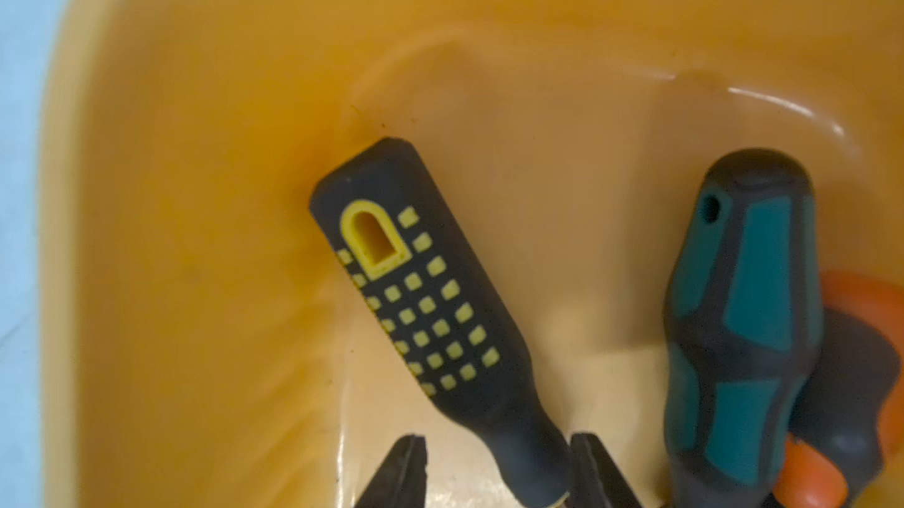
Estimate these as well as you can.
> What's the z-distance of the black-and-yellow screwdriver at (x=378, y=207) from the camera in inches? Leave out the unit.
3.4
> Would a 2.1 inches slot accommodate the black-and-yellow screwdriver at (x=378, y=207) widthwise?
yes
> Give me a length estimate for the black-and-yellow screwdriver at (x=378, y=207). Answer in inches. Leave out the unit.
3.5
